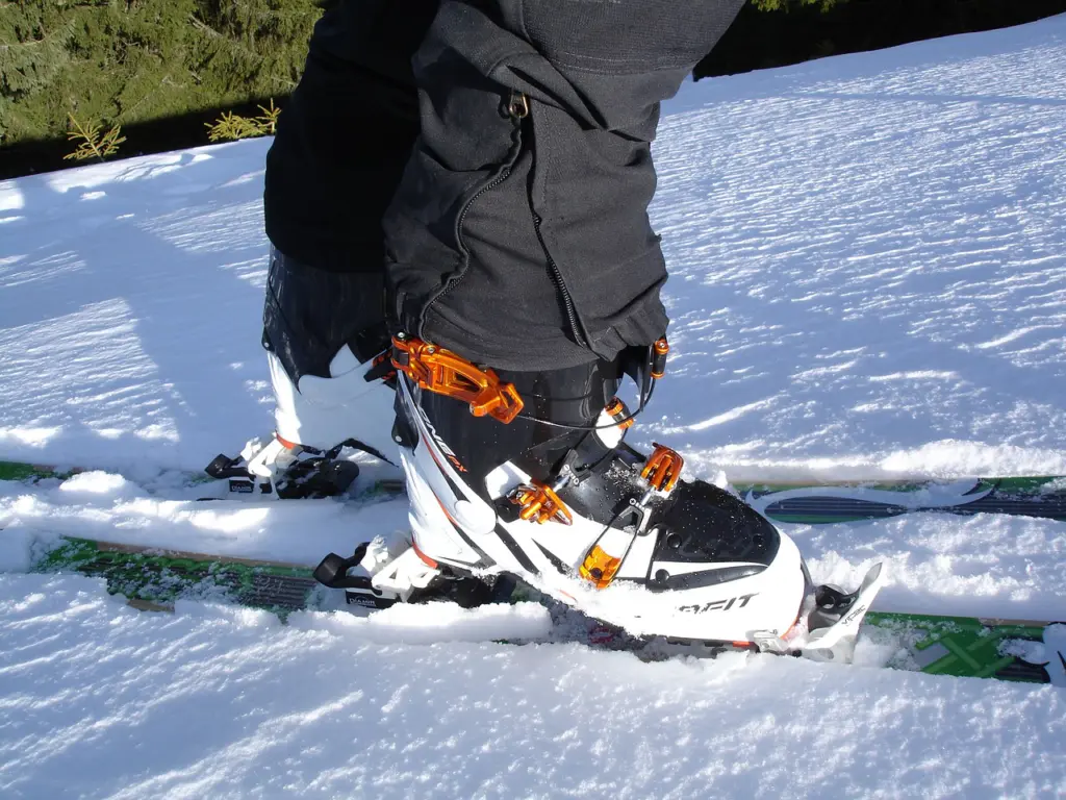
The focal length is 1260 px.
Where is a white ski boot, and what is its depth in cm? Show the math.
Location: (593, 511)
Endpoints: (398, 417), (854, 634)
Size in the image = sqrt((854 - 398)**2 + (634 - 417)**2) = 505 px
Real size ~ 38.0 cm
Distance from the camera = focal length * real size / size in the image = 1260 * 38.0 / 505 = 94.8 cm
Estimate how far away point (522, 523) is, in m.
0.955
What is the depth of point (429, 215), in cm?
85.7
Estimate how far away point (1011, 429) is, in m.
1.238
